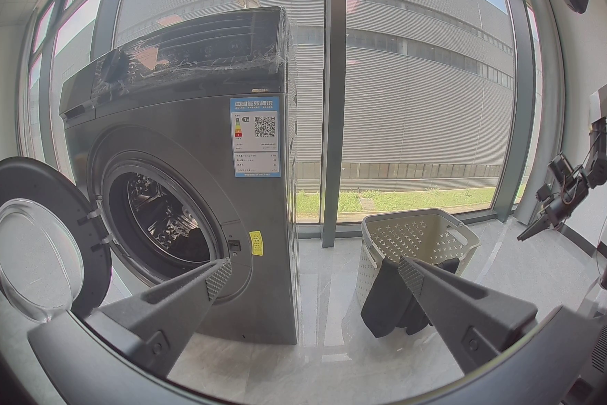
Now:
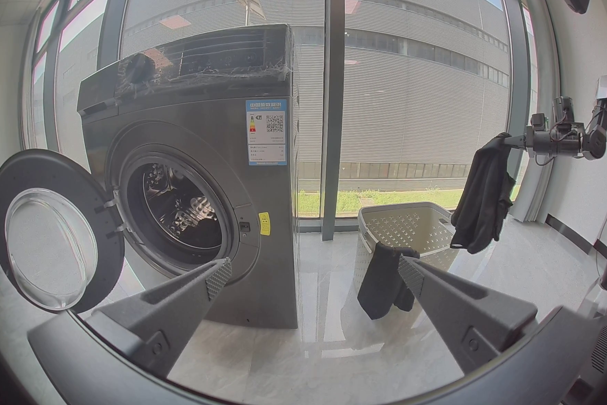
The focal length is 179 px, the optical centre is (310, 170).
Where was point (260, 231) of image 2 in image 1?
[252, 251]
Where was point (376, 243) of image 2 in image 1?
[383, 259]
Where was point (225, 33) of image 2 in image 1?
[207, 20]
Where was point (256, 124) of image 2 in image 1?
[242, 128]
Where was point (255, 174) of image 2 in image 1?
[244, 186]
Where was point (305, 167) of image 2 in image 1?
[304, 167]
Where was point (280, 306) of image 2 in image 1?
[277, 324]
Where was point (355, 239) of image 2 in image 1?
[357, 247]
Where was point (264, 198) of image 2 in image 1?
[255, 214]
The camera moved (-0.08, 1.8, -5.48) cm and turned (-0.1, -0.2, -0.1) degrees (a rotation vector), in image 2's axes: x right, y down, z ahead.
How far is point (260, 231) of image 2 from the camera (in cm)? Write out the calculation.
Match in image 1: (252, 251)
Lens distortion: too large to triangulate
Depth ≈ 35.0 cm
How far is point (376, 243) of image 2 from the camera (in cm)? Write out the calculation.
Match in image 1: (383, 259)
Lens distortion: too large to triangulate
Depth ≈ 46.8 cm
